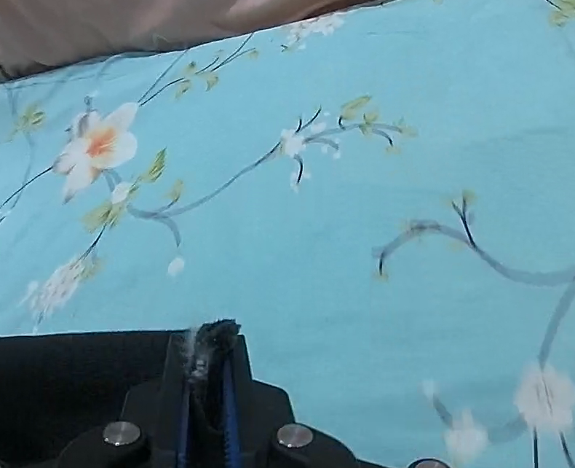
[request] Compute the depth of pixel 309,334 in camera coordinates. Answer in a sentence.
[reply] The camera is 20.6 centimetres from pixel 309,334.
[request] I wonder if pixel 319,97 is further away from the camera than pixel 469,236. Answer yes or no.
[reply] yes
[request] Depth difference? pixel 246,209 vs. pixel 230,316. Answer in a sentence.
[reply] It's 4.5 centimetres deeper.
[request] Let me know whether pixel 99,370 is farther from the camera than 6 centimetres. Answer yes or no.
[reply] yes
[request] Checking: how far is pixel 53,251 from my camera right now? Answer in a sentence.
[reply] I'd estimate 32.6 centimetres.
